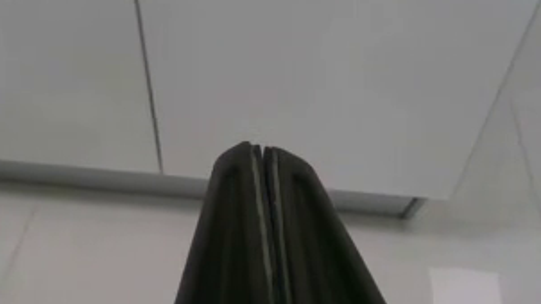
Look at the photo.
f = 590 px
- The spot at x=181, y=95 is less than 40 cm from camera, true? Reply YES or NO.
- NO.
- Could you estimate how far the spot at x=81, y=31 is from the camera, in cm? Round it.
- Its depth is about 66 cm.
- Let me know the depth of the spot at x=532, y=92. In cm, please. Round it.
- That's 115 cm.
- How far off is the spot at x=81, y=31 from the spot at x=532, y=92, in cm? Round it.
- My estimate is 86 cm.
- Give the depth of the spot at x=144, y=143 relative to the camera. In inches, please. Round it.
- It's about 31 in away.
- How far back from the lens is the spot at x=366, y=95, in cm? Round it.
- About 72 cm.
